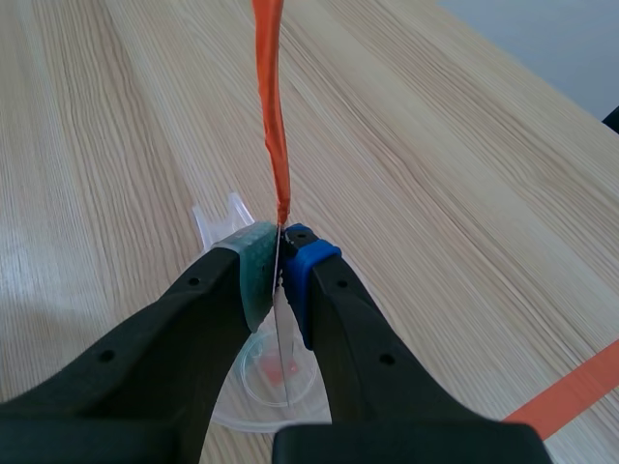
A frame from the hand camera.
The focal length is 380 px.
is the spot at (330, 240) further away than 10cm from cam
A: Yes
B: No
A
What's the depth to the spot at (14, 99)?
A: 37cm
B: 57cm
A
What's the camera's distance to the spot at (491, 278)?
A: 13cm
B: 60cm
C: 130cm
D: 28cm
D
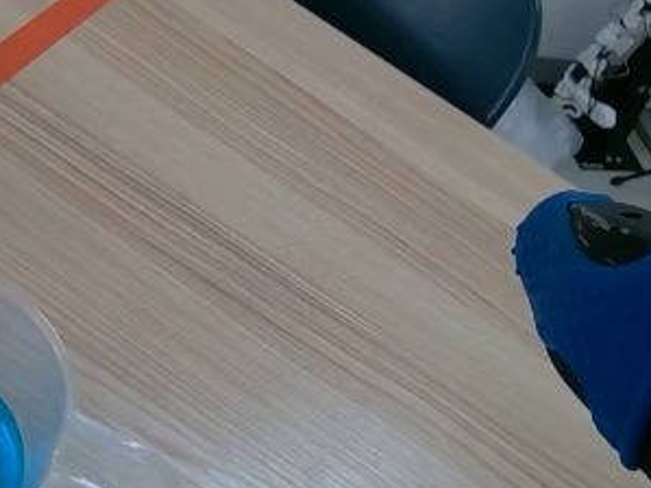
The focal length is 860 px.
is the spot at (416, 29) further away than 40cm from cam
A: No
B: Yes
B
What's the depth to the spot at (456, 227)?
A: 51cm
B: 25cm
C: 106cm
A
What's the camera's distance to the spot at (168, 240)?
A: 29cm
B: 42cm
B
